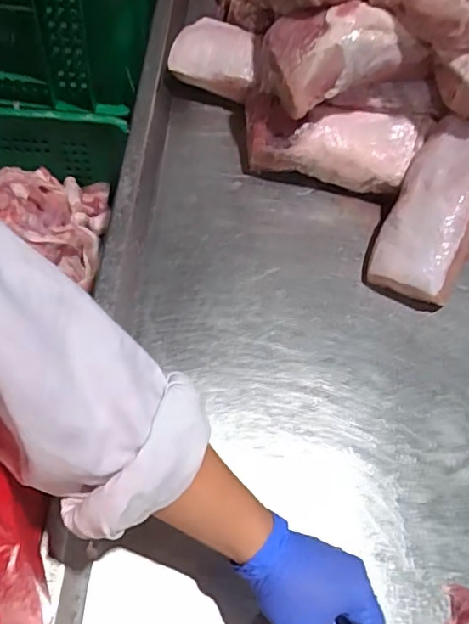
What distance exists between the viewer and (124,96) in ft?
3.02

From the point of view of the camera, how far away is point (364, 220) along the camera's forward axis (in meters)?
0.81

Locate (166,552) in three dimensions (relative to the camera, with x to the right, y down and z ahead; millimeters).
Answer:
(-67, 233, 520)

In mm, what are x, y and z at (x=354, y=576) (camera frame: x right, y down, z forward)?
(93, 207, 430)

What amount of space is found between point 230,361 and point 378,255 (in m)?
0.23

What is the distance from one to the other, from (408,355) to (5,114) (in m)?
0.73

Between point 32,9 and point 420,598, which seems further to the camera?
point 32,9

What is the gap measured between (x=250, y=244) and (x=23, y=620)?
528mm

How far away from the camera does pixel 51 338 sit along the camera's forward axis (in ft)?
1.00

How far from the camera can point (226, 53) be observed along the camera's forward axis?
82.5 cm

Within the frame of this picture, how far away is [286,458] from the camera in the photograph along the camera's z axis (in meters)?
0.59

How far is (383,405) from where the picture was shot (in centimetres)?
64.2

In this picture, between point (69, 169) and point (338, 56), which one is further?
point (69, 169)

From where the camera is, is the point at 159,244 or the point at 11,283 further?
the point at 159,244

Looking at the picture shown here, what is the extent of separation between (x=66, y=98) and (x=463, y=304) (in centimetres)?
68.9

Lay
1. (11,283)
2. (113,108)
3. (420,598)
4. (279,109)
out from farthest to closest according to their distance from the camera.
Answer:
(113,108), (279,109), (420,598), (11,283)

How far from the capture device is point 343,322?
2.296 ft

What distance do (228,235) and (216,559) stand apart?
0.41m

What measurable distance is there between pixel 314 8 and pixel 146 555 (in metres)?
0.64

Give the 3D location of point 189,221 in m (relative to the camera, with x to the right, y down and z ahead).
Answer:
(-0.062, -0.119, 0.748)

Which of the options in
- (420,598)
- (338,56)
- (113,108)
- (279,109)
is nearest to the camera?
(420,598)

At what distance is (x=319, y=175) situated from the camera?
78.8cm

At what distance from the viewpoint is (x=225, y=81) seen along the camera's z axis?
822mm
